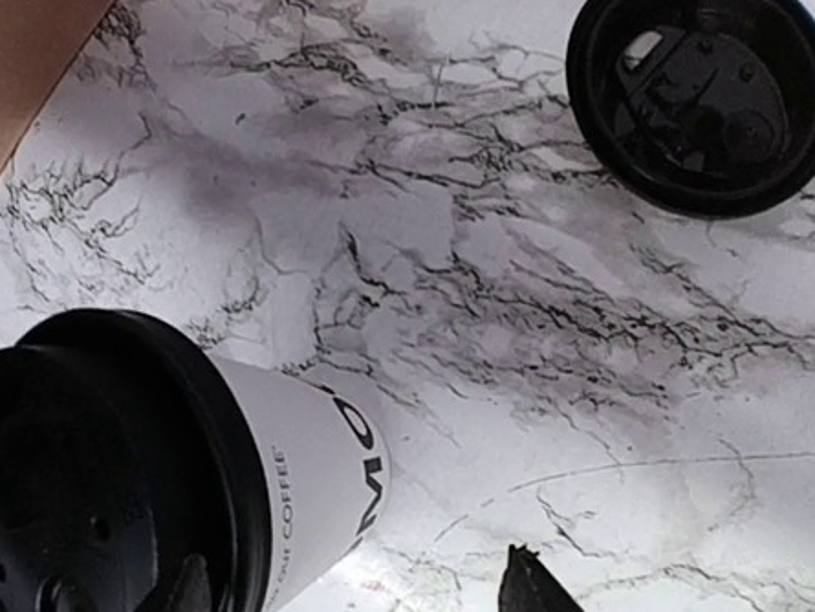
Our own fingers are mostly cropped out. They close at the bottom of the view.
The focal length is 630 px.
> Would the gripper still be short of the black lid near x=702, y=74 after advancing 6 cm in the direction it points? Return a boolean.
True
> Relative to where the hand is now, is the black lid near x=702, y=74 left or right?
For the black lid near x=702, y=74, it's right.
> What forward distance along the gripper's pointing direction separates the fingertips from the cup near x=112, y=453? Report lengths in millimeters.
About 14 mm, forward only.
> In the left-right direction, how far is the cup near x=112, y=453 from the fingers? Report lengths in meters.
It's 0.041 m to the left.
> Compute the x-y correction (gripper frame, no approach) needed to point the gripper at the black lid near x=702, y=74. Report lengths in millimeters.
It's 117 mm to the right and 67 mm up.
